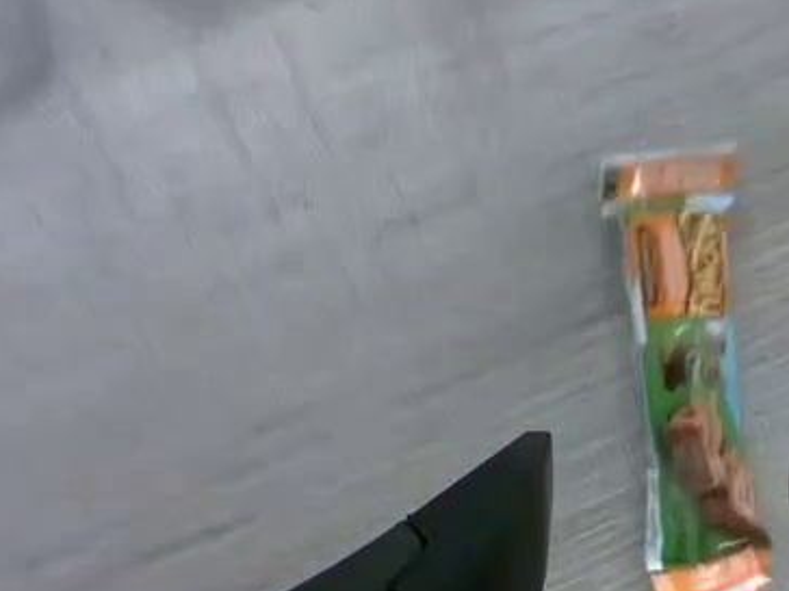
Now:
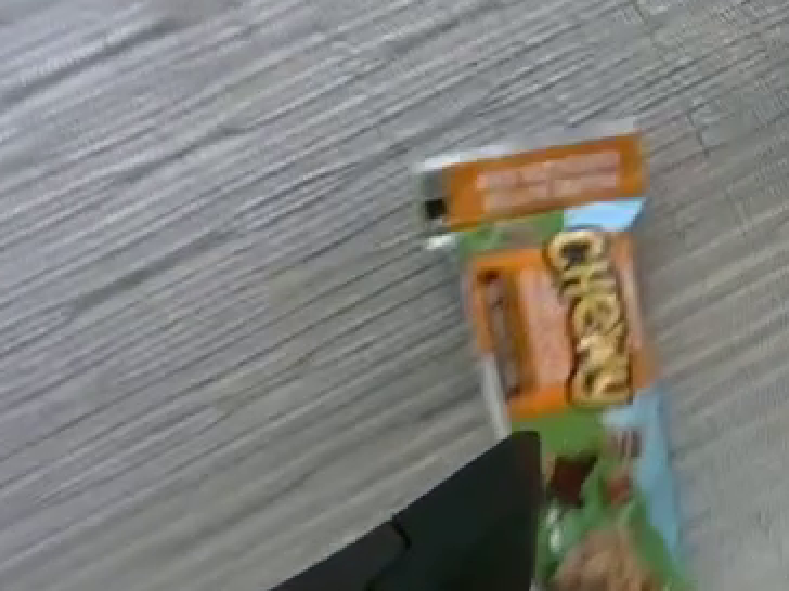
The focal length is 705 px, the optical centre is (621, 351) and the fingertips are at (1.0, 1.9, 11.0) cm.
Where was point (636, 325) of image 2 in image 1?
[726, 272]
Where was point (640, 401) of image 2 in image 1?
[725, 323]
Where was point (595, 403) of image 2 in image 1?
[701, 315]
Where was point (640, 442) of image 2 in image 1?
[724, 348]
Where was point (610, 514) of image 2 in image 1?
[705, 389]
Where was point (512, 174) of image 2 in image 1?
[657, 171]
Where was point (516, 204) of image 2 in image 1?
[658, 190]
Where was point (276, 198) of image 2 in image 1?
[507, 176]
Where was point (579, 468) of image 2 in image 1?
[688, 356]
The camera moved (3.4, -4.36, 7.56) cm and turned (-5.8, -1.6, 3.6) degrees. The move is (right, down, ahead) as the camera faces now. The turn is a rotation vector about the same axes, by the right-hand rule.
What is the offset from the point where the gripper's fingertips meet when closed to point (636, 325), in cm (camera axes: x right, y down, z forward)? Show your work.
Match in image 1: (726, 272)
Lens distortion: small
Corrected for the turn = (726, 272) rotated by (5.8, 1.6, -3.6) degrees = (741, 191)
Shift in y = 191 - 325 = -134 px
Pixels from centre = 191 - 351 = -160 px
Depth = (focal length * move down - pixels from centre * move ahead) / shift = (705 * (-4.36) - (-160) * 7.56) / (-134) = (-3073.8 - (-1209.6)) / (-134) = -1864.2 / (-134) = 13.9 cm
Right of the camera = (x - centre x) * depth / focal length = (636 - 621) * 13.9 / 705 = 0.3 cm
Down from the camera = (y - centre y) * depth / focal length = (325 - 351) * 13.9 / 705 = -0.5 cm
From the fingertips = (right, down, depth) - fingertips = (0.3, -0.5, 13.9) - (1.0, 1.9, 11.0) = (-0.7, -2.4, 2.9) cm
Between the fingers? no
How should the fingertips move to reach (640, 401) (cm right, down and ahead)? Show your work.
Match in image 1: (725, 323)
Lens distortion: small
Corrected for the turn = (725, 323) rotated by (5.8, 1.6, -3.6) degrees = (742, 244)
Shift in y = 244 - 401 = -157 px
Pixels from centre = 244 - 351 = -107 px
Depth = (focal length * move down - pixels from centre * move ahead) / shift = (705 * (-4.36) - (-107) * 7.56) / (-157) = (-3073.8 - (-808.92)) / (-157) = -2264.88 / (-157) = 14.4 cm
Right of the camera = (x - centre x) * depth / focal length = (640 - 621) * 14.4 / 705 = 0.4 cm
Down from the camera = (y - centre y) * depth / focal length = (401 - 351) * 14.4 / 705 = 1.0 cm
From the fingertips = (right, down, depth) - fingertips = (0.4, 1.0, 14.4) - (1.0, 1.9, 11.0) = (-0.6, -0.9, 3.4) cm
Between the fingers? no
